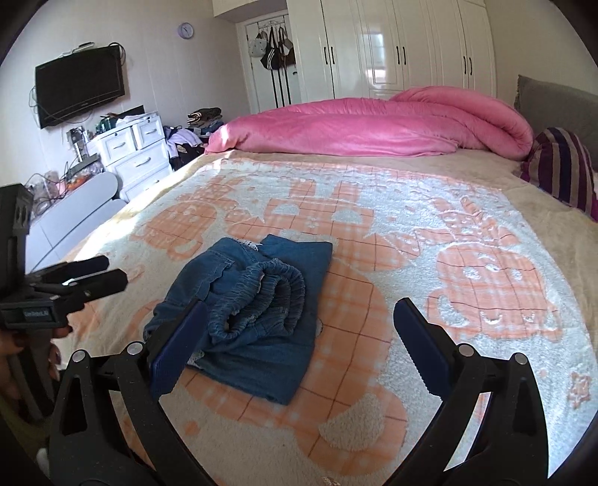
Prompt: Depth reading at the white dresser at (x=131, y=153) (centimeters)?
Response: 118.7 cm.

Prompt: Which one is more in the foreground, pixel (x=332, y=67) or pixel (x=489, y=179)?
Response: Pixel (x=489, y=179).

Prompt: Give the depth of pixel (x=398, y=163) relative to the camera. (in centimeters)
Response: 67.1 cm.

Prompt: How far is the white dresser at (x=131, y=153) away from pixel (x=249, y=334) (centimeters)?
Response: 162.1 cm.

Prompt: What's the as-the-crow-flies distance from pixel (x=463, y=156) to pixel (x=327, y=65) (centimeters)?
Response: 209.2 cm.

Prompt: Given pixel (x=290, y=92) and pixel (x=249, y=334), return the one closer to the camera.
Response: Pixel (x=249, y=334).

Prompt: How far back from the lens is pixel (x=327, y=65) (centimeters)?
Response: 203.1 cm.

